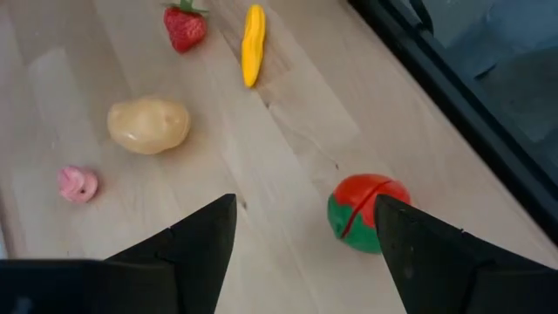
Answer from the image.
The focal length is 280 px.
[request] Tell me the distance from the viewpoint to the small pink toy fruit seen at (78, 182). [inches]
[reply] It's 8.5 inches away.
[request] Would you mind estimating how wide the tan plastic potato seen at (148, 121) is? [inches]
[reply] I'd say 1.6 inches.
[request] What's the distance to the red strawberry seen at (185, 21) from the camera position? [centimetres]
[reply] The depth is 21.5 centimetres.
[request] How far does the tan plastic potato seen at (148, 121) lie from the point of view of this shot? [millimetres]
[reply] Around 193 millimetres.
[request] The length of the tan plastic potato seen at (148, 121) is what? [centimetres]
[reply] Looks like 5.6 centimetres.
